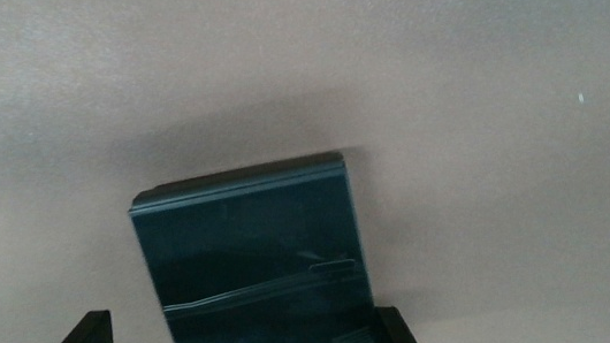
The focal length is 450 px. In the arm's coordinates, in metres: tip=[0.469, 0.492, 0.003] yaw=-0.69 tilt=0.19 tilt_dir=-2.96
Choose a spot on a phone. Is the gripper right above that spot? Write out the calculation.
Phone: pixel (260, 274)
Spot straight below the gripper: (243, 317)
Offset right in the picture ~ 0.008 m
Offset up in the picture ~ 0.025 m
Picture right, in the arm's axes = (cos(yaw), sin(yaw)) = (cos(-0.69), sin(-0.69)) = (0.771, -0.637)
Picture up, in the arm's axes = (-sin(yaw), cos(yaw)) = (0.637, 0.771)
Move = offset right * picture right + offset up * picture up = 0.008 * (0.771, -0.637) + 0.025 * (0.637, 0.771) = (0.022, 0.014) m
New position = tip + move = (0.469, 0.492) + (0.022, 0.014) = (0.491, 0.506) m
Length of the move = sqrt(0.022**2 + 0.014**2) = 0.026 m
Lined up (within 0.02 m)? 0.026 >= 0.02, so no
